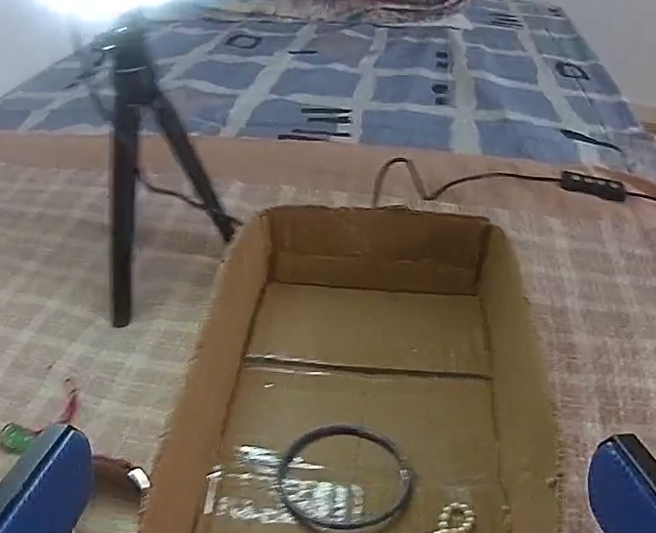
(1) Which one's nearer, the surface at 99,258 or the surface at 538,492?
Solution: surface at 538,492
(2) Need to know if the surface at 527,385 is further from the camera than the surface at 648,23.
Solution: nope
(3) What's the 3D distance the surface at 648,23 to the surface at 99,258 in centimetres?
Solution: 158.0
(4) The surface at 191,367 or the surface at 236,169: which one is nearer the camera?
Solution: surface at 191,367
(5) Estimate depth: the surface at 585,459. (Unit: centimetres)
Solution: 31.0
